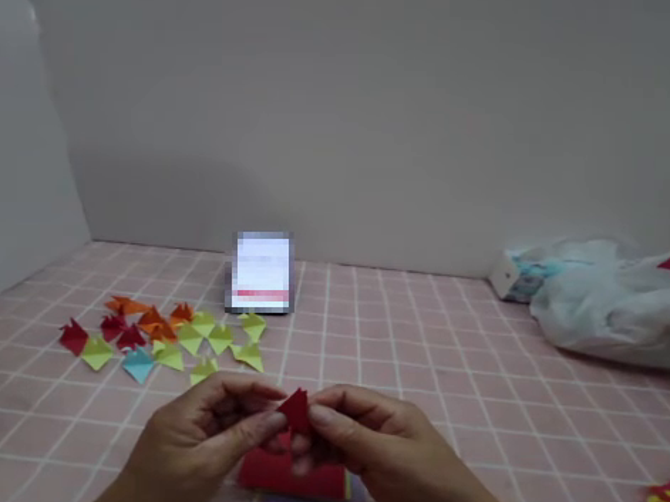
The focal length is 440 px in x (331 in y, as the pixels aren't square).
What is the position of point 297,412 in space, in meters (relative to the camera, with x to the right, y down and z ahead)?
(-0.023, 0.132, 0.254)

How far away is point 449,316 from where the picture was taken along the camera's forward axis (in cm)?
58.7

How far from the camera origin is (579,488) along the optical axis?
13.03 inches

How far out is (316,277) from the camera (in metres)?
0.659

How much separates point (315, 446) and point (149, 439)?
104 mm

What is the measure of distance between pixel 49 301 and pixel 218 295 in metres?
0.201

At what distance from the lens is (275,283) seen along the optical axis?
0.554m

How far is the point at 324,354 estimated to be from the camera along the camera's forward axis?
0.464 meters

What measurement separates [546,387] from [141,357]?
16.59 inches

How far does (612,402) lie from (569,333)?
0.104m

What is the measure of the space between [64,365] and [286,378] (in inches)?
8.52

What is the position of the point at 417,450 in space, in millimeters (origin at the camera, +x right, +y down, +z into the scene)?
(47, 149, 233)

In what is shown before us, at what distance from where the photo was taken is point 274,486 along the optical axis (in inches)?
10.77

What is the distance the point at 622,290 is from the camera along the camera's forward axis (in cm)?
54.2

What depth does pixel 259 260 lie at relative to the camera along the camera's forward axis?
58.3 cm

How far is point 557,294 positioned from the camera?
1.922 feet

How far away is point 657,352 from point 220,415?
1.562 ft

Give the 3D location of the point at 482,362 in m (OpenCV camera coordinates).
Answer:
(0.163, 0.166, 0.490)
